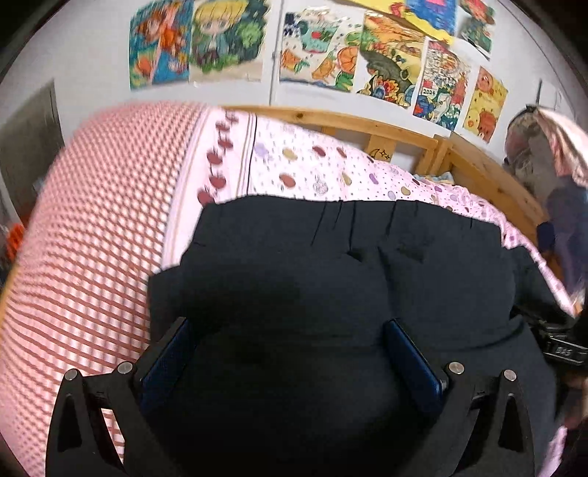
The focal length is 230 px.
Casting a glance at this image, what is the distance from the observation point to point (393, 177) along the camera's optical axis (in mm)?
300

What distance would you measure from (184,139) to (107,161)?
3.15 inches

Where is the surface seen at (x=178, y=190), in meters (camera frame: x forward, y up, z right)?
(0.167, 0.055, -0.093)

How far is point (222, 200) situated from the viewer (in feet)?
0.609

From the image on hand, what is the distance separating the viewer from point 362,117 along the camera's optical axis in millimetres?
697

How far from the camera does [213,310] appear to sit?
0.118m

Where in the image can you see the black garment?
[349,294]

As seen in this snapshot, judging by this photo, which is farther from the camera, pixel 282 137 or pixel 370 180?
pixel 370 180

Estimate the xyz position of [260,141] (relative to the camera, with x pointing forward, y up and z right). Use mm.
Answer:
(230, 129, -34)

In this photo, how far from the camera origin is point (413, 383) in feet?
0.249

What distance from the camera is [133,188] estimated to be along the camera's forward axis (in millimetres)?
143

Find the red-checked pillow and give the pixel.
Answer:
(92,228)

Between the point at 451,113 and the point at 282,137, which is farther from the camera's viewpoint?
the point at 451,113

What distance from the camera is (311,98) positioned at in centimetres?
64.5

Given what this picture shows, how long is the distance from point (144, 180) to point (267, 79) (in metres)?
0.683

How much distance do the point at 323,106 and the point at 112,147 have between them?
73.1cm

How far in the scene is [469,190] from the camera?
631mm

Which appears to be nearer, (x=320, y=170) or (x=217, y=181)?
(x=217, y=181)

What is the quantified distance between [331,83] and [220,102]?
39.0 cm
